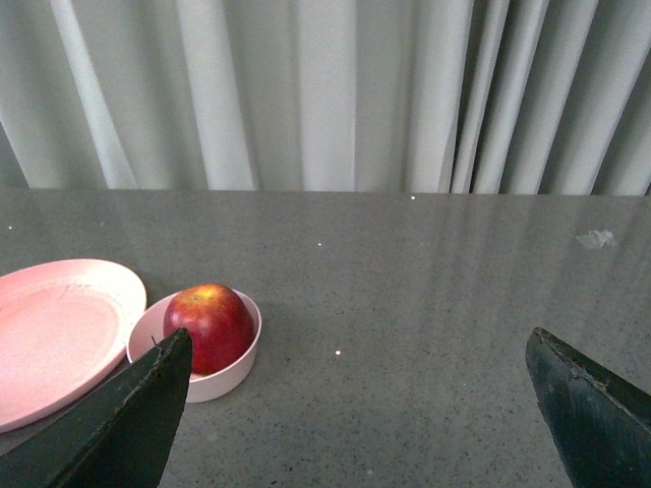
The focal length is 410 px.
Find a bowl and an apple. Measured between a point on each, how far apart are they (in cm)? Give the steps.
Bowl: pixel (209, 386), depth: about 34.2 cm
Apple: pixel (216, 317), depth: about 34.2 cm
Difference across the image: about 5.9 cm
Depth difference = 34.2 - 34.2 = 0.0 cm
Distance = sqrt(difference across the image^2 + depth difference^2) = sqrt(5.9^2 + 0.0^2) = 5.9 cm
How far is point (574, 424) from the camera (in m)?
0.083
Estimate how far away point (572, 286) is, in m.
0.491
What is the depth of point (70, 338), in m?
0.417
